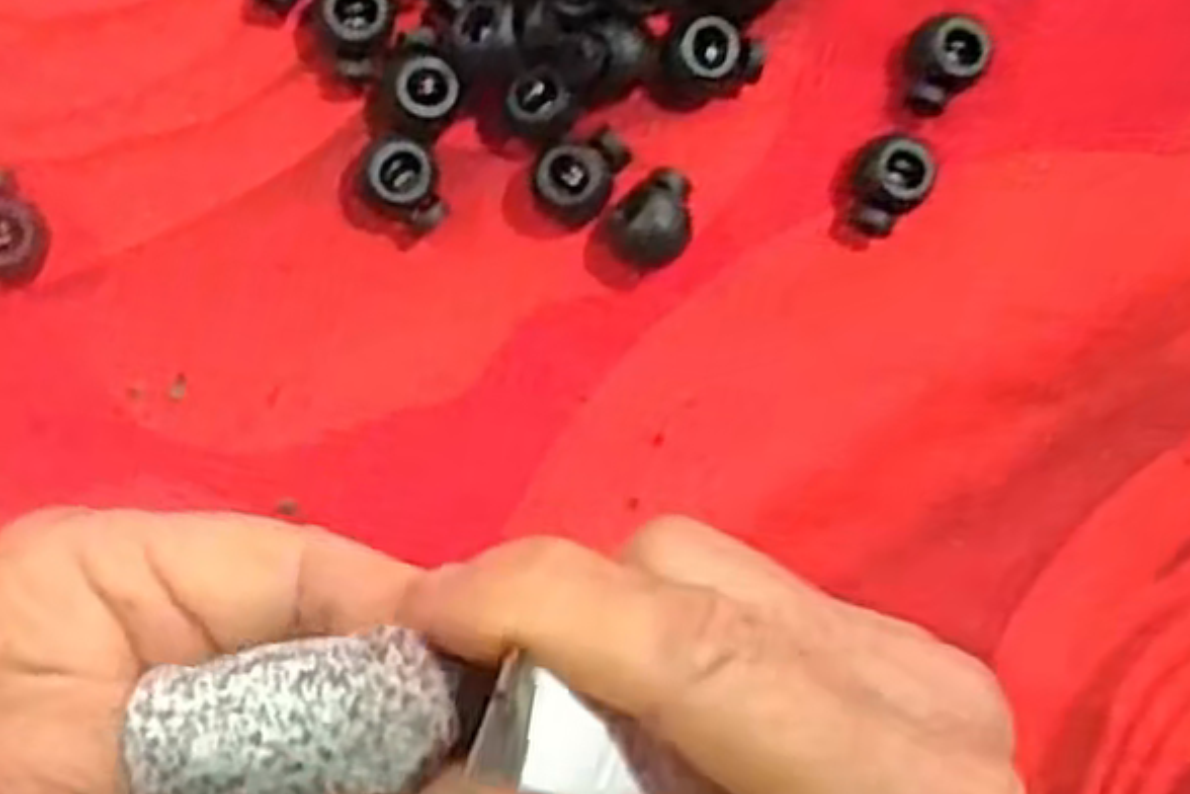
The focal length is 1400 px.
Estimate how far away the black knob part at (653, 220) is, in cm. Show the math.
Opposite edges: (652, 170), (651, 271)
Actual span ≈ 1.9 cm
Span in pixels = √((652 - 651)² + (271 - 170)²) = 101 px
Distance = focal length × actual span / span in pixels = 1400 × 1.9 / 101 = 26.3 cm
